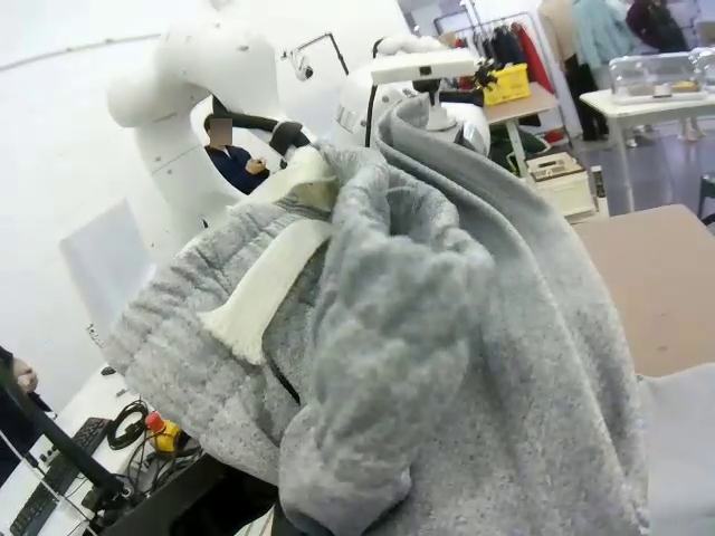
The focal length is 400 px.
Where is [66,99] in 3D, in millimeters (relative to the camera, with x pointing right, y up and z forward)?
(-2260, 1381, 2334)

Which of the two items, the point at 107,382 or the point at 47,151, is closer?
the point at 107,382

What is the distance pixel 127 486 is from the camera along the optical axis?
0.700 metres

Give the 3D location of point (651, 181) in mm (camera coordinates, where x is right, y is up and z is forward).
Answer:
(2218, 725, 2412)

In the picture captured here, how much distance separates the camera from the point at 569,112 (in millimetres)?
3603

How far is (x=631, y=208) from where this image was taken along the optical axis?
1.594m

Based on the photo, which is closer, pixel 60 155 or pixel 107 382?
pixel 107 382

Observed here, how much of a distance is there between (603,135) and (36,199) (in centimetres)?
503.7

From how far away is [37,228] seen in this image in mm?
2085

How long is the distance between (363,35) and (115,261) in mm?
3420

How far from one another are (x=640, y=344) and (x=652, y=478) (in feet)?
0.619

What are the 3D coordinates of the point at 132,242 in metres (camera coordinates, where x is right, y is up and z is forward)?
(-0.672, 0.104, 1.077)

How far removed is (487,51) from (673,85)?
260.2cm

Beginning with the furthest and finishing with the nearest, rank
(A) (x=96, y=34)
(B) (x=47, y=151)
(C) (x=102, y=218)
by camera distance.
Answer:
(A) (x=96, y=34), (B) (x=47, y=151), (C) (x=102, y=218)

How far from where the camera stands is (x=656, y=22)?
2.262 metres

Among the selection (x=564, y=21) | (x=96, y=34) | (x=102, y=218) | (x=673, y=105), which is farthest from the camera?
(x=564, y=21)

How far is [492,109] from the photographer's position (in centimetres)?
210.7

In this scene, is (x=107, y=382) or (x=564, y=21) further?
(x=564, y=21)

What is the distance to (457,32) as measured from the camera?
365.3 centimetres

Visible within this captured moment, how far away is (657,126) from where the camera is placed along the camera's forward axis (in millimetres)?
3031

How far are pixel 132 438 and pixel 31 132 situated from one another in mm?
2583

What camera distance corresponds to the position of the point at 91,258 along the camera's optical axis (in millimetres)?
746

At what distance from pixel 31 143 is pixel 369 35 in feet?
10.053
